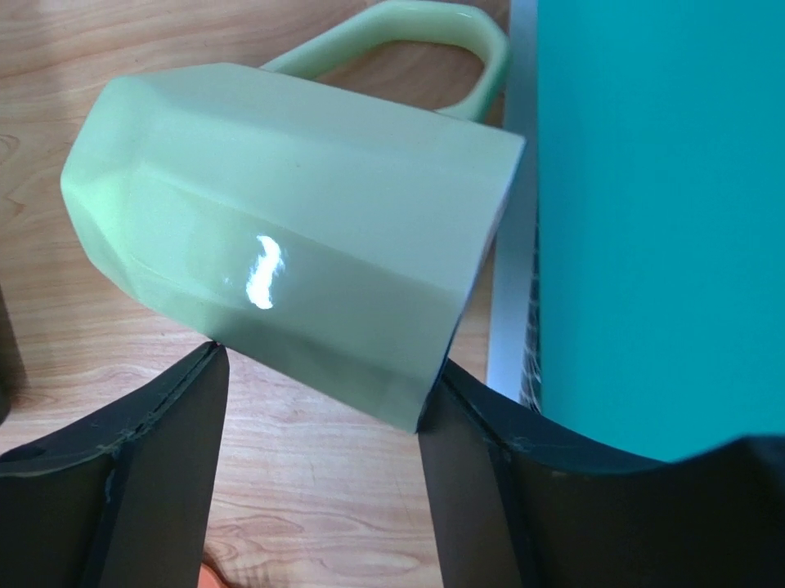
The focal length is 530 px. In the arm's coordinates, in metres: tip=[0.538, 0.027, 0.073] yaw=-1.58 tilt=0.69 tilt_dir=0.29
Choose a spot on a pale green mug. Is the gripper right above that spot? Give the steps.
Pale green mug: at (296, 269)
Going straight down, the gripper lands at: (353, 308)
Error right in the image ≈ 0.004 m
Error up in the image ≈ 0.029 m
Image right, in the arm's axes = (cos(yaw), sin(yaw)) = (cos(-1.58), sin(-1.58)) = (-0.009, -1.000)
Image up, in the arm's axes = (-sin(yaw), cos(yaw)) = (1.000, -0.009)
Move = error right × image right + error up × image up = 0.004 × (-0.009, -1.000) + 0.029 × (1.000, -0.009) = (0.029, -0.004) m
New position = tip + move = (0.538, 0.027) + (0.029, -0.004) = (0.567, 0.023) m
Distance to move = √(0.029² + (-0.004)²) = 0.029 m
Lined up (within 0.02 m)? 0.029 ≥ 0.02, so no
